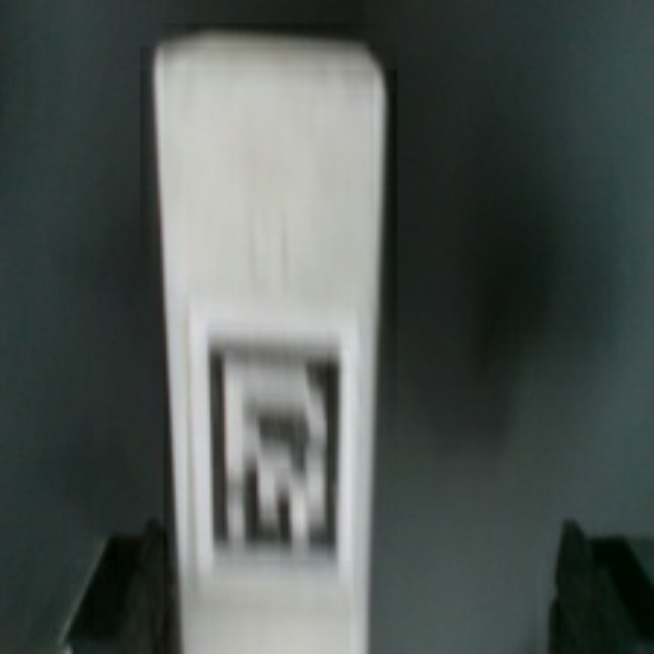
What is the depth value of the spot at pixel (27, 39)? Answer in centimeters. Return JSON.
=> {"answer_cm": 10.8}
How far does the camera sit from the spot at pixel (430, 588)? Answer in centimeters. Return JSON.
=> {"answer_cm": 13.5}
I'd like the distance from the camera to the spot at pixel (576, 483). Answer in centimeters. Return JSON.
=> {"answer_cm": 13.0}
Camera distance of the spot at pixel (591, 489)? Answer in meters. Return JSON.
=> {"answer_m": 0.130}
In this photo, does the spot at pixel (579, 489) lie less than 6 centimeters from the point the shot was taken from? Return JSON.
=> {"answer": false}
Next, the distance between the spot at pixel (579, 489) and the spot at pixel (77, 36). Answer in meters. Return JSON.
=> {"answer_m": 0.145}
